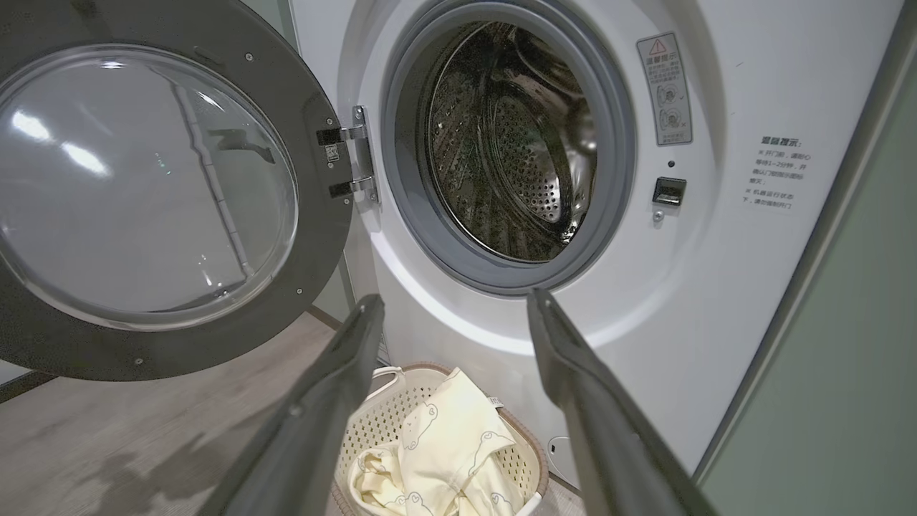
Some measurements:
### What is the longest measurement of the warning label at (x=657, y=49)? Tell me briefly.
Maybe 82 mm.

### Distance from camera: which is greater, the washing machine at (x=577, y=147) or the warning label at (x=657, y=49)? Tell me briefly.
Looks like the washing machine.

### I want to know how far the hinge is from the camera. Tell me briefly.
Around 495 mm.

